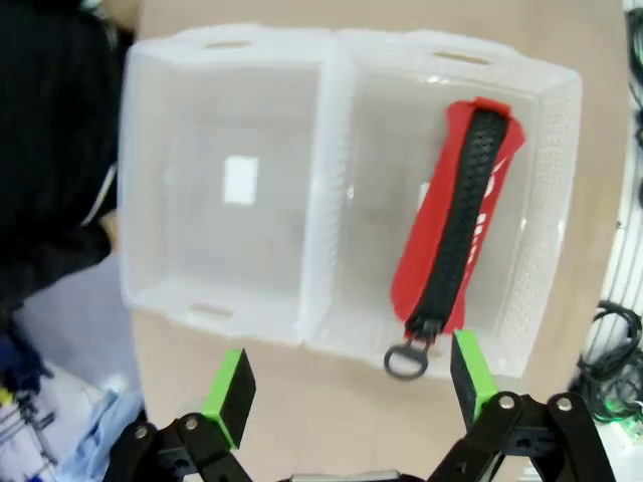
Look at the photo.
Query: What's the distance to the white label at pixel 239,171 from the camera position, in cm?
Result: 38.6
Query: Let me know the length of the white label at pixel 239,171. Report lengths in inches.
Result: 2.1
